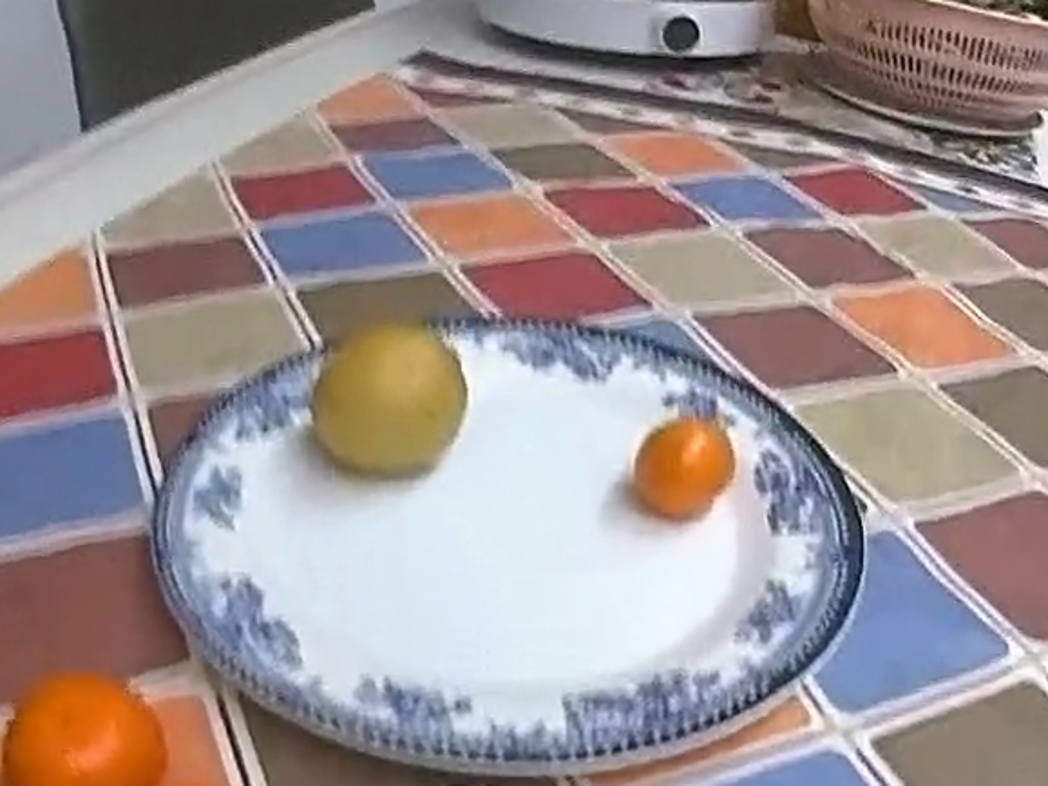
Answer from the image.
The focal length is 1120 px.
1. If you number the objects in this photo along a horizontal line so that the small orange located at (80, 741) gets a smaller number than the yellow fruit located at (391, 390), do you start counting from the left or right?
Left.
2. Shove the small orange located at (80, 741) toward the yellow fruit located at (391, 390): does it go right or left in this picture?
Right.
